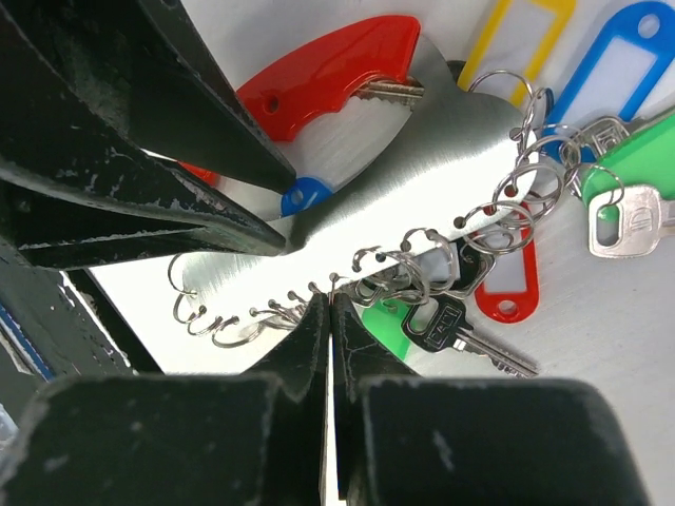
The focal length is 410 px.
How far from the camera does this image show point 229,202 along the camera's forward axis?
0.393 ft

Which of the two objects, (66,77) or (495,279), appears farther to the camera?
(495,279)

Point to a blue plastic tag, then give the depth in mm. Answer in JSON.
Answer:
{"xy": [622, 53], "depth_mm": 122}

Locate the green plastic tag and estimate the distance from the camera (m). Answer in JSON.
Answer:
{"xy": [385, 316], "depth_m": 0.164}

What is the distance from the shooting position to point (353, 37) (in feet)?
0.457

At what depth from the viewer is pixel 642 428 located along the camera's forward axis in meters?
0.145

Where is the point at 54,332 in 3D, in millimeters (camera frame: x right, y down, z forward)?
(-163, 45, 234)

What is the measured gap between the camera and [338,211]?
0.496 ft

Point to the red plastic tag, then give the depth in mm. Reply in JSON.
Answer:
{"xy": [506, 285], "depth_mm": 147}

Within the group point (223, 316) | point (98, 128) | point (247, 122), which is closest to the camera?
point (98, 128)

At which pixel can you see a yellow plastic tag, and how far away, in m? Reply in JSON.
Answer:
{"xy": [517, 32], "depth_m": 0.130}

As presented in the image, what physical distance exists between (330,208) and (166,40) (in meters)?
0.076

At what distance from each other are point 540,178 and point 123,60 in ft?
0.414

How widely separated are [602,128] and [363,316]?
0.343 ft

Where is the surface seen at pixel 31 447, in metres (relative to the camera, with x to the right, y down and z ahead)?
(-0.023, 0.014, 0.030)

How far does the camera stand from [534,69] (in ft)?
0.427

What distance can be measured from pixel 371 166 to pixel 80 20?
0.300ft

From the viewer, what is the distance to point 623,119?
4.93 inches

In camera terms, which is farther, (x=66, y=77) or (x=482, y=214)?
(x=482, y=214)

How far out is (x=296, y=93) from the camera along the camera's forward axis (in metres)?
0.150

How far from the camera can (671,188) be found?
0.124m
